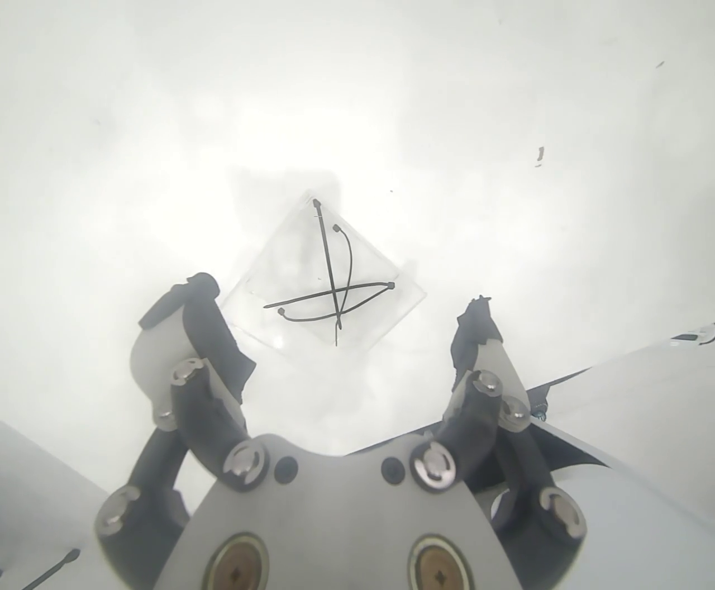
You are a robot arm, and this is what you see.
- how far away is the surface at (570, 128) from the camera in this shot
(in centimetres) Round it.
- 16 cm, roughly.
- closer one? the surface at (311, 467) / the surface at (533, 313)
- Should be the surface at (311, 467).
- What's the range from the camera to the surface at (422, 169) in centimetres? Round it.
- The camera is 17 cm from the surface at (422, 169).
- Next: the surface at (287, 113) or the surface at (296, 407), which is closer to the camera?
- The surface at (287, 113).
- Estimate the camera's range to the surface at (439, 352). (in centimetres) Round it.
- Close to 23 cm.
